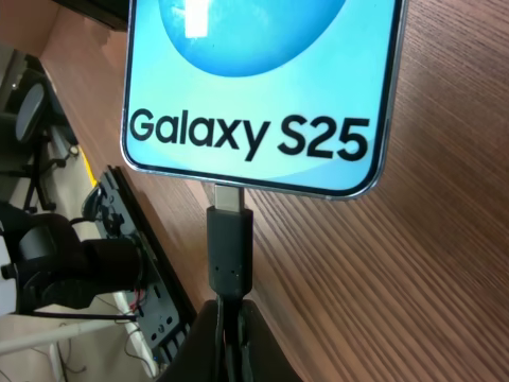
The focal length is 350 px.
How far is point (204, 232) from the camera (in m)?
0.38
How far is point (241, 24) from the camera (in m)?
0.07
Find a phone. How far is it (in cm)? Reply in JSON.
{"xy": [261, 75], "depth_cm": 7.2}
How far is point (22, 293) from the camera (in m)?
0.29
